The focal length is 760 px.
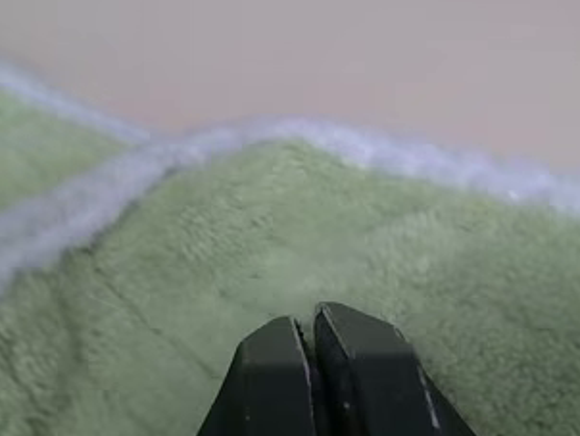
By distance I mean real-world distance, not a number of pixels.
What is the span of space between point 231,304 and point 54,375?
0.03 m

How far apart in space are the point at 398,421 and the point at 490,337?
3.6 cm

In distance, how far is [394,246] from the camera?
0.12m

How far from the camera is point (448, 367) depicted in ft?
0.31

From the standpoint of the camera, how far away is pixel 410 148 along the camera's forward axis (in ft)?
0.44

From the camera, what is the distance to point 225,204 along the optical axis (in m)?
0.12

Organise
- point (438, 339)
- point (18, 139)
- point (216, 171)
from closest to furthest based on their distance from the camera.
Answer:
point (438, 339) < point (216, 171) < point (18, 139)

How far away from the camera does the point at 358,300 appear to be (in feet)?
0.35

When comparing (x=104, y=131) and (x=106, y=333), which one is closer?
(x=106, y=333)

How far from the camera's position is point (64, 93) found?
0.697 feet

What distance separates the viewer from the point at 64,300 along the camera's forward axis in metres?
0.11

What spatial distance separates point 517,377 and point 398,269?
2.5 cm

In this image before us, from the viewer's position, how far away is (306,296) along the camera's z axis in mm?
108

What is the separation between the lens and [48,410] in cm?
9.5

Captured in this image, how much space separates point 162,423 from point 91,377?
1.3 cm

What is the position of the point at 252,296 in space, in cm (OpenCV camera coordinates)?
(-0.5, 1.1, 10.9)

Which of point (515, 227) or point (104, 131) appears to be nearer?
point (515, 227)

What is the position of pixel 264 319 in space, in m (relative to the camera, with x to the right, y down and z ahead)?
(-0.004, 0.014, 0.106)

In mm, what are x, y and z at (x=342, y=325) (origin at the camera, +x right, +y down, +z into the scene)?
(6, 12, 81)

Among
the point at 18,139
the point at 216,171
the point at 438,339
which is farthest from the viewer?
the point at 18,139

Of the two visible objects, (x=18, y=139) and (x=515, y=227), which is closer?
(x=515, y=227)

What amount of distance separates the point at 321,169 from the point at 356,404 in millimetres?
66
